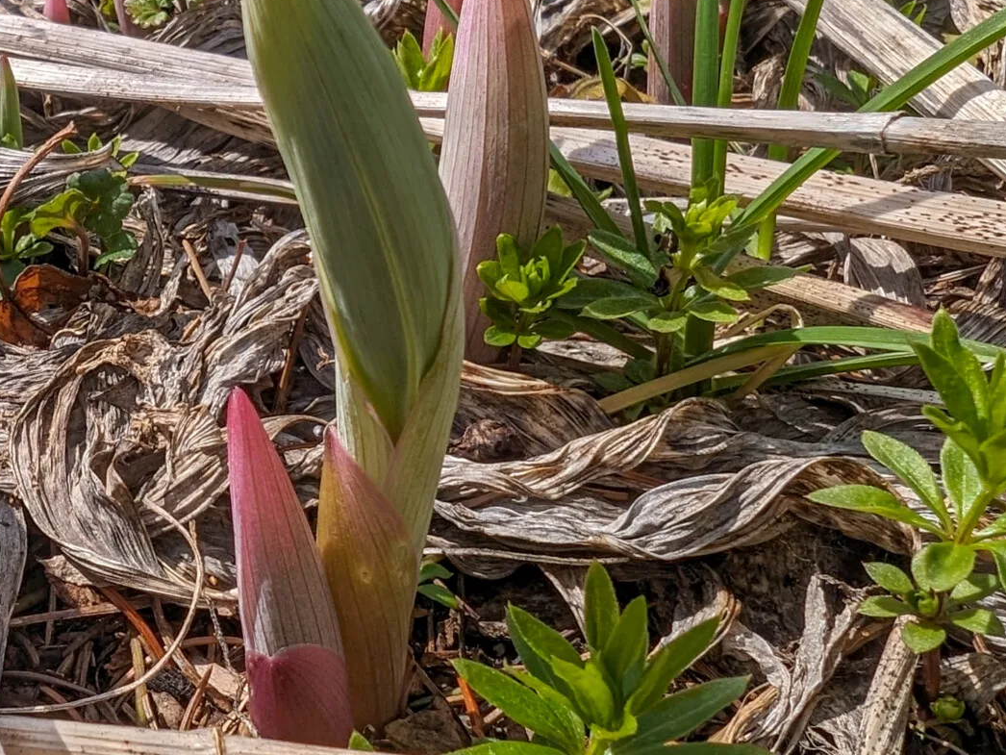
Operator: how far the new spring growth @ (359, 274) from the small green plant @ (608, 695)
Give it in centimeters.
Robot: Approx. 7.7 centimeters
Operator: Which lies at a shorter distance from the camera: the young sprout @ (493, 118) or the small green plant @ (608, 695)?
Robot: The small green plant
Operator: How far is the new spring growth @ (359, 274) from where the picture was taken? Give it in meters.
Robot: Approx. 0.278 meters
